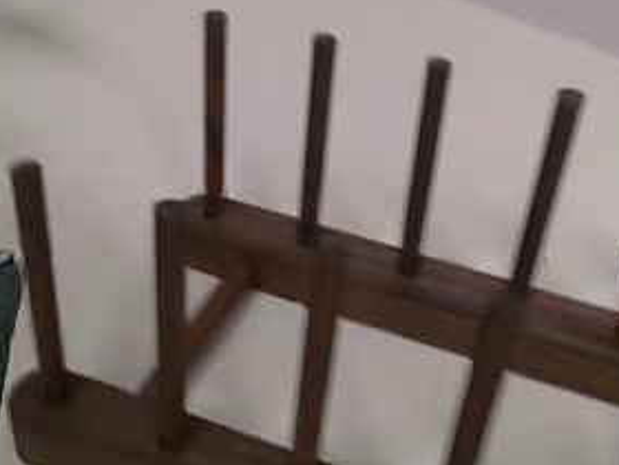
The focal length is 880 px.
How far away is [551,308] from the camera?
294 mm

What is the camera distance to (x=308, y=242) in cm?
30.9

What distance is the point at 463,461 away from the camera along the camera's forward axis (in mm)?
201

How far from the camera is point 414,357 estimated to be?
29.3 cm

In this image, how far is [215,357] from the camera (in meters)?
0.29

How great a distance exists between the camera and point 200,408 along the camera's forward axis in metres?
0.27

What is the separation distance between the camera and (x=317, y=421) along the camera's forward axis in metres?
0.21

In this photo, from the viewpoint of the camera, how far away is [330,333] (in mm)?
202

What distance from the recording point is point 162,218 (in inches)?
7.97
